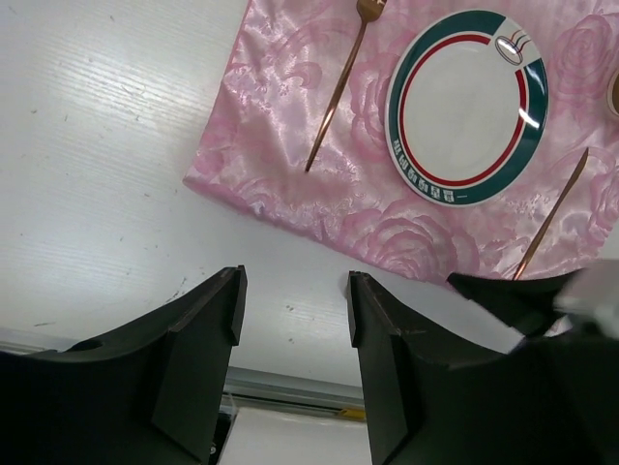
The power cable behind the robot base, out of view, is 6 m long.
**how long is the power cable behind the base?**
6 m

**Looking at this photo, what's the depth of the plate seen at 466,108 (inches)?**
Around 16.4 inches

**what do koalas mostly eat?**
Eucalyptus leaves

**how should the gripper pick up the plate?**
Grip it gently by the rim and keep it level so it doesn't slip or chip.

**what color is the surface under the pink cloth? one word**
White

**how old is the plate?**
Can't tell the plate's age from a photo.

